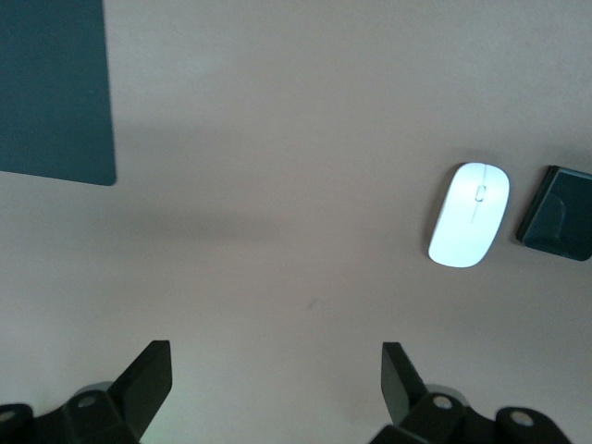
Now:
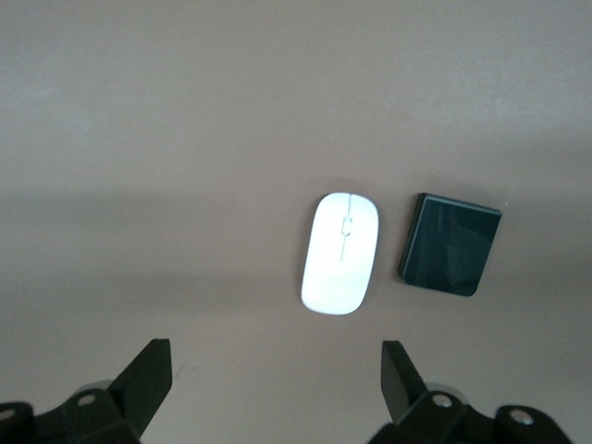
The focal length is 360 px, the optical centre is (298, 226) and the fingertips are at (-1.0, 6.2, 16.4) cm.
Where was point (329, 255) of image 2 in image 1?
[461, 217]
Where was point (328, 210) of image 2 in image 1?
[464, 178]
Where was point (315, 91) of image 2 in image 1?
[465, 66]
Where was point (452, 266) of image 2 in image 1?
[572, 234]
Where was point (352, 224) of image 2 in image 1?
[486, 191]
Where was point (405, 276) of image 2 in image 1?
[525, 238]
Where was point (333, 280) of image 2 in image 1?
[461, 239]
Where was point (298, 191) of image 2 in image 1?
[435, 159]
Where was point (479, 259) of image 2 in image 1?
out of view
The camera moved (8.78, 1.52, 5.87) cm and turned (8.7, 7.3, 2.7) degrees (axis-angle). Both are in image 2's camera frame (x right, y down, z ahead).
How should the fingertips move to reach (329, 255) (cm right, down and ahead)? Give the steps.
Match in image 1: (461, 217)
Lens distortion: small
With the camera's turn undone = (461, 217) rotated by (-8.7, -7.3, -2.7) degrees = (410, 265)
Disparity in x = 410 − 329 = 81 px
Pixels from centre = 410 − 298 = 112 px
Depth = (focal length × move right − pixels from centre × move ahead) ÷ disparity = (360 × 8.78 − 112 × 5.87) ÷ 81 = (3160.8 − 657.44) ÷ 81 = 2503.36 ÷ 81 = 30.9 cm
Right of the camera = (x − centre x) × depth ÷ focal length = (329 − 298) × 30.9 ÷ 360 = 2.7 cm
Down from the camera = (y − centre y) × depth ÷ focal length = (255 − 226) × 30.9 ÷ 360 = 2.5 cm
Offset = (right, down, depth) − fingertips = (2.7, 2.5, 30.9) − (-1.0, 6.2, 16.4) = (3.7, -3.7, 14.5) cm
Would the fingertips close on that exact spot? no
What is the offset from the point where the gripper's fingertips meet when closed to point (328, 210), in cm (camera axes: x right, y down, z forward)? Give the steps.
Match in image 1: (464, 178)
Lens distortion: small
With the camera's turn undone = (464, 178) rotated by (-8.7, -7.3, -2.7) degrees = (409, 228)
Disparity in x = 409 − 328 = 81 px
Pixels from centre = 409 − 298 = 111 px
Depth = (focal length × move right − pixels from centre × move ahead) ÷ disparity = (360 × 8.78 − 111 × 5.87) ÷ 81 = (3160.8 − 651.57) ÷ 81 = 2509.23 ÷ 81 = 31.0 cm
Right of the camera = (x − centre x) × depth ÷ focal length = (328 − 298) × 31.0 ÷ 360 = 2.6 cm
Down from the camera = (y − centre y) × depth ÷ focal length = (210 − 226) × 31.0 ÷ 360 = -1.4 cm
Offset = (right, down, depth) − fingertips = (2.6, -1.4, 31.0) − (-1.0, 6.2, 16.4) = (3.6, -7.6, 14.6) cm
Would the fingertips close on that exact spot? no
